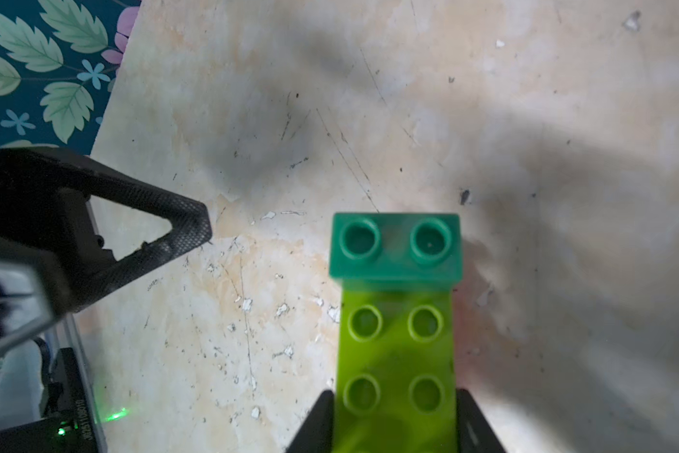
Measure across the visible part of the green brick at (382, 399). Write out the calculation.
Physical size ≈ 2.9 cm
Edge pixels: (335, 399), (455, 400)
Apparent size = √((455 − 335)² + (400 − 399)²) = 120 px
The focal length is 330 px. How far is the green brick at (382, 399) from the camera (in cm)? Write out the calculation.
Distance from the camera = focal length × physical size / apparent size = 330 × 2.9 / 120 = 8.0 cm
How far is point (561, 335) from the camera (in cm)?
11.3
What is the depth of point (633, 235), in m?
0.106
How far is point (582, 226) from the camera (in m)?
0.114
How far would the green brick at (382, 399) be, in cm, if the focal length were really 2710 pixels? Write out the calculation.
Distance from the camera = focal length × physical size / apparent size = 2710 × 2.9 / 120 = 65.5 cm
